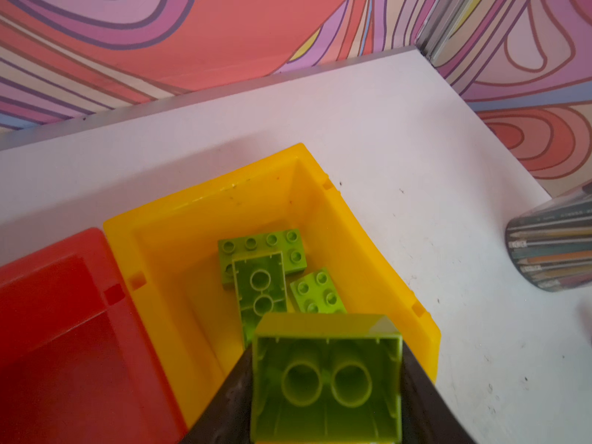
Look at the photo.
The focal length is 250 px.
Q: distance between the lime green brick @ <326, 376> and the point at <61, 351>? Use a full sentence.
=> Taking depth into account, the lime green brick @ <326, 376> and the point at <61, 351> are 18.1cm apart.
How far apart, point to point, are the point at <143, 112> and the point at <356, 362>? Use a full sentence.
=> The direct distance between the point at <143, 112> and the point at <356, 362> works out to 30.2cm.
So how much further back is the point at <421, 16> than the lime green brick @ <326, 376>, then? Use a full sentence.
=> The point at <421, 16> sits deeper in the scene than the lime green brick @ <326, 376>, by 29.9cm.
What distance is the point at <235, 192> from the camera at? Use a full sentence.
=> Along the camera's viewing axis, the point at <235, 192> is 15.6cm out.
Guess how far the point at <506, 276> is from the lens. Tell me briefly.
=> The depth of the point at <506, 276> is 24.6cm.
Relative to the point at <61, 351>, how far back does the point at <349, 81> sit? Use a full sentence.
=> Along the optical axis, the point at <349, 81> is offset behind the point at <61, 351> by 15.6cm.
Which is the far one, the point at <356, 362> or the point at <143, 112>? Use a full sentence.
=> Between the point at <356, 362> and the point at <143, 112>, the greater distance from the camera belongs to the point at <143, 112>.
Measure the point at <421, 16> to the point at <235, 192>, straight line. Use a full sentence.
=> Going straight from the point at <421, 16> to the point at <235, 192> covers 44.5cm.
